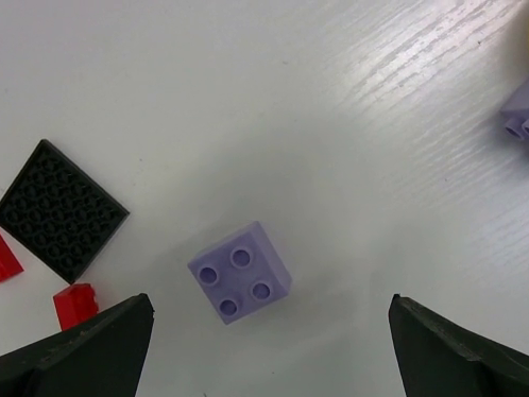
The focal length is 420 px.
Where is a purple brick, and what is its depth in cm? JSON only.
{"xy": [242, 275], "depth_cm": 16.9}
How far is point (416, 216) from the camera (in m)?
0.175
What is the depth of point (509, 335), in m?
0.186
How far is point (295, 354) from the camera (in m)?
0.200
